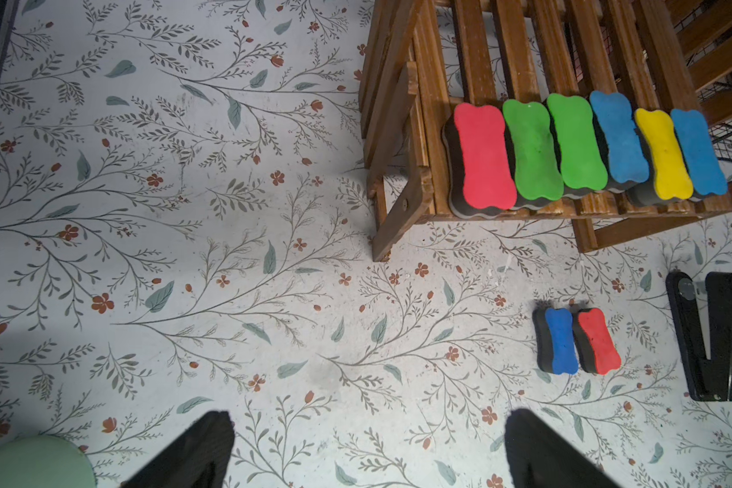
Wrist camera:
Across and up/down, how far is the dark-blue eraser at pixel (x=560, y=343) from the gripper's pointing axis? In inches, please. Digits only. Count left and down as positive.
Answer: -8.8, 5.6
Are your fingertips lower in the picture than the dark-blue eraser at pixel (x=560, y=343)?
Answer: yes
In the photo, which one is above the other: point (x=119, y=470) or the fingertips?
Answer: the fingertips
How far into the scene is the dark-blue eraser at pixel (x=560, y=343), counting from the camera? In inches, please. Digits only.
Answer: 13.1
